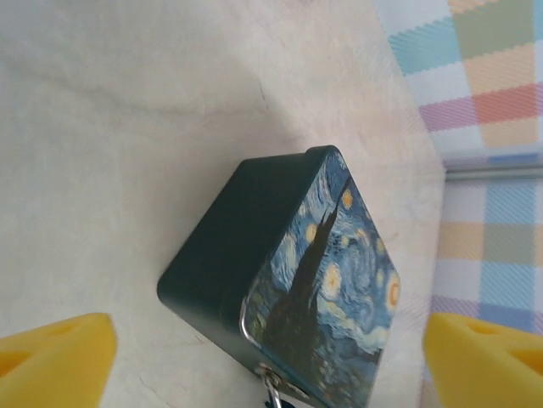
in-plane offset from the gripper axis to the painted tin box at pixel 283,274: right 0.8 centimetres, down 3.5 centimetres
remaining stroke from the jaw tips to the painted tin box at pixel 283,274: 7.1 centimetres
